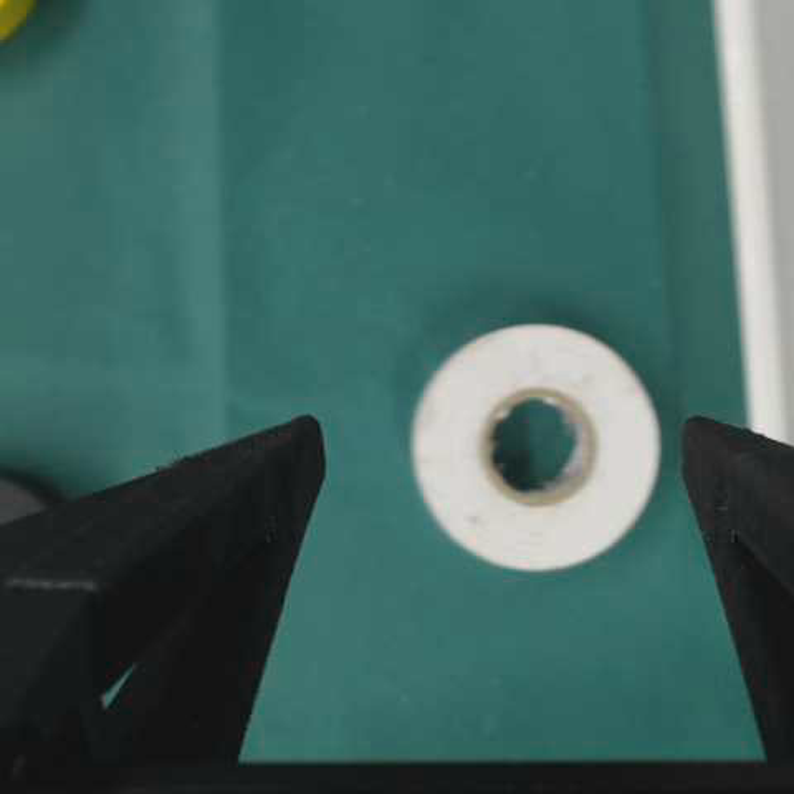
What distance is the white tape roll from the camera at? approx. 34.1cm
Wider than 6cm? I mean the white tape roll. yes
